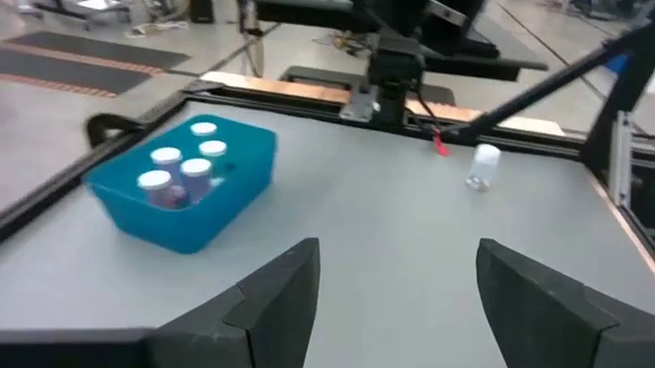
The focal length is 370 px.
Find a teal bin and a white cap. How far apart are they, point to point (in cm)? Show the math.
Teal bin: pixel (183, 228), depth ≈ 37.0 cm
White cap: pixel (154, 180), depth ≈ 39.4 cm
Offset in the image plane ≈ 6.5 cm
Depth offset = 39.4 − 37.0 = 2.4 cm
Straight-line distance = √(offset in the image plane² + depth offset²) = √(6.5² + 2.4²) = 6.9 cm
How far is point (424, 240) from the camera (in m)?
0.45
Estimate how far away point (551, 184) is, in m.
0.57
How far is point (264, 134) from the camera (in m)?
0.49
